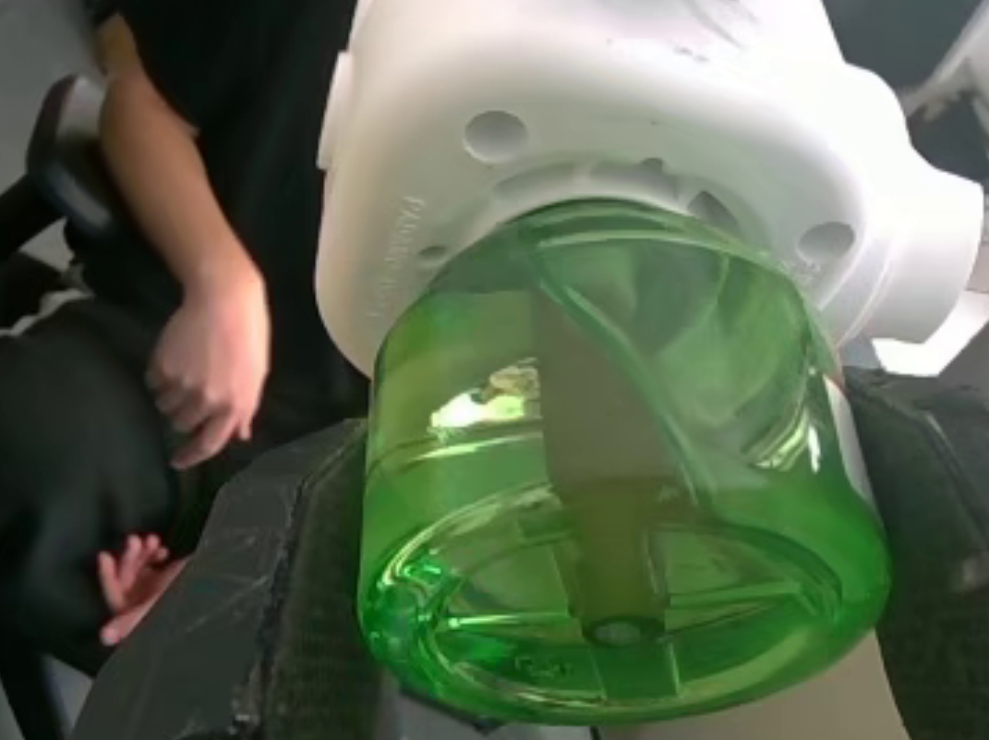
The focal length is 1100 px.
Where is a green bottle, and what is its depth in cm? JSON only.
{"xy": [624, 530], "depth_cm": 7.8}
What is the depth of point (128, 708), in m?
0.07
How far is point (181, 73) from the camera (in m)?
0.91
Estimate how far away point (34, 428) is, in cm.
83.4
